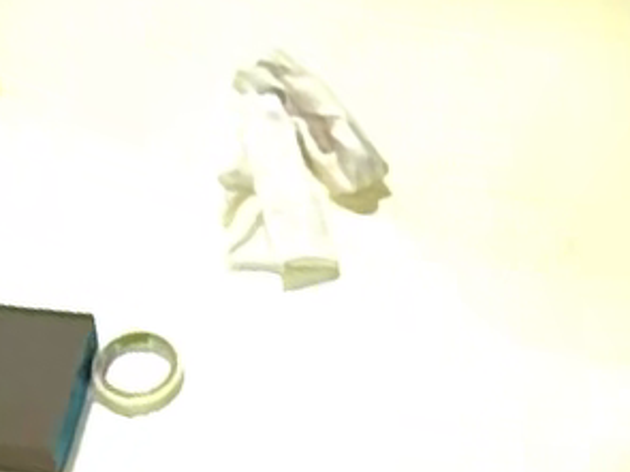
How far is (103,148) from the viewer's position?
26.96 inches

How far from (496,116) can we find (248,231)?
14.7 centimetres

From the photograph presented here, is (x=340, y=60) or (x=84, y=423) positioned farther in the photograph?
(x=340, y=60)

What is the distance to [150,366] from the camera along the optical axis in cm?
59.4

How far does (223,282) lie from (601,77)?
0.226m

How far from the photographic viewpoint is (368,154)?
2.160 ft

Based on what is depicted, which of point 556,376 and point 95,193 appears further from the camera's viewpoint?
point 95,193

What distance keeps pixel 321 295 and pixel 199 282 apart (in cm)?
5.7

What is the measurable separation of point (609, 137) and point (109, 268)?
0.260 metres

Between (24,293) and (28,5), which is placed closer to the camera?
(24,293)

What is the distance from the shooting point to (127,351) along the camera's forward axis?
601mm

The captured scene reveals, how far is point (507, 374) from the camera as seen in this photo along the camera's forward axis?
0.599m

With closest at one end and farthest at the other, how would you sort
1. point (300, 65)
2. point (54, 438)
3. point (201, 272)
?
point (54, 438), point (201, 272), point (300, 65)

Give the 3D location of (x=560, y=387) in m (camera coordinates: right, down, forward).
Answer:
(0.109, 0.067, 0.592)

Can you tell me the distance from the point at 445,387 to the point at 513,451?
0.149 ft

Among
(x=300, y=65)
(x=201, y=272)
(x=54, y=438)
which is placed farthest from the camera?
(x=300, y=65)

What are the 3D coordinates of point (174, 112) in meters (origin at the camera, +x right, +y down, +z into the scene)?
(-0.071, -0.062, 0.689)

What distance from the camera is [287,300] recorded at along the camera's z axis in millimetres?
634

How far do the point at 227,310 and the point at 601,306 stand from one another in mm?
172

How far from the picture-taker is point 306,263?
635 millimetres

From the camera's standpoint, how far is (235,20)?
0.757 meters

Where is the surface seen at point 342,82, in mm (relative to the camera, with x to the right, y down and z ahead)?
(14, -78, 692)

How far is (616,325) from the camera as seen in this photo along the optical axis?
60.9cm
